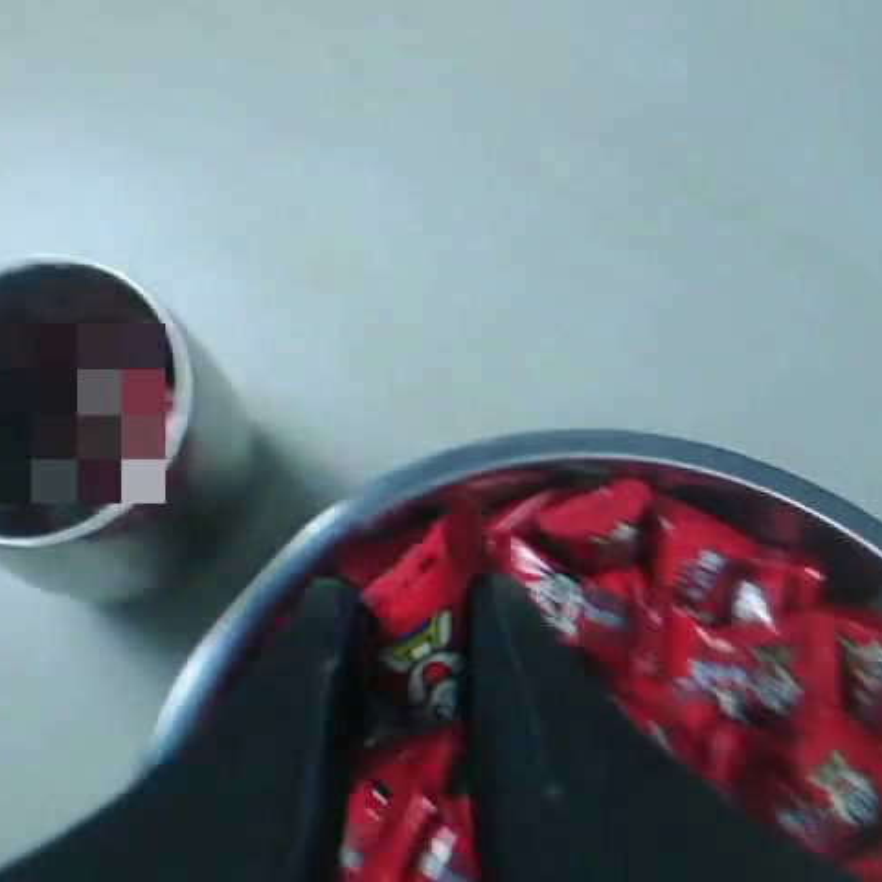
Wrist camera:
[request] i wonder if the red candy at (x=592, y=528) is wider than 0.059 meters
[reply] no
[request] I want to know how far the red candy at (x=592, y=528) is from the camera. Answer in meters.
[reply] 0.232
